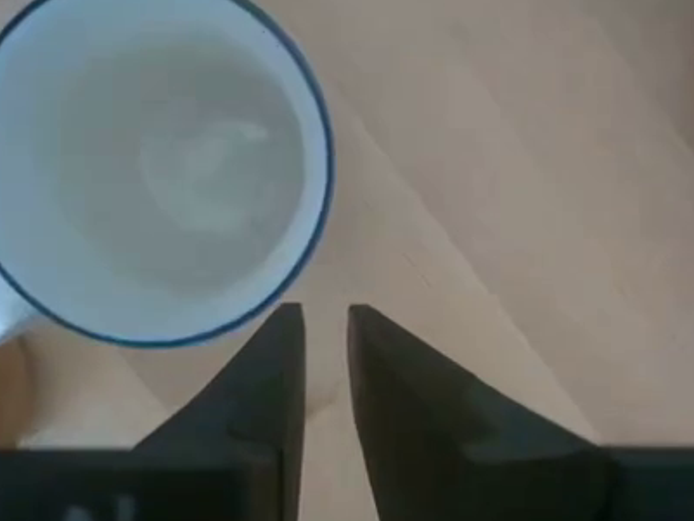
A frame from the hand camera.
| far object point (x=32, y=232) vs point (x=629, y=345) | point (x=629, y=345) |
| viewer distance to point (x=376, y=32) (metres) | 0.220 |
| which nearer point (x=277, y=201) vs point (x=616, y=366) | point (x=277, y=201) |
